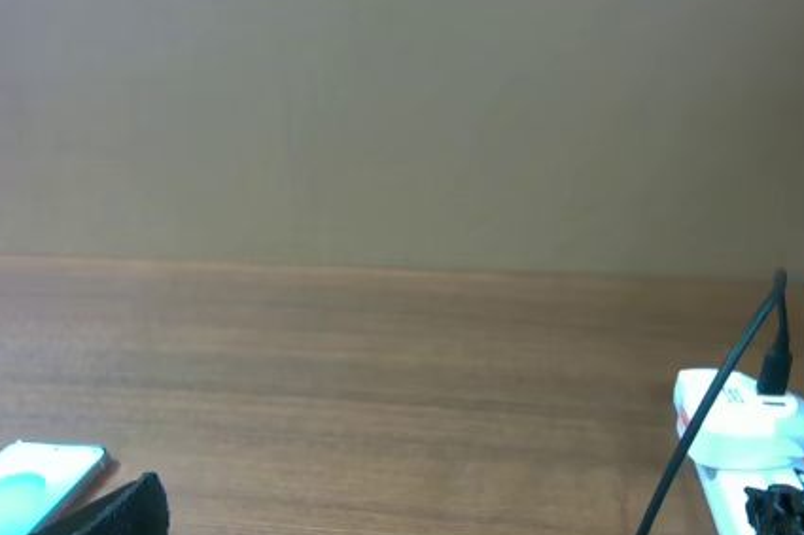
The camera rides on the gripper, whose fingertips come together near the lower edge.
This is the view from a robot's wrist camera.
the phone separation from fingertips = 0.363 meters
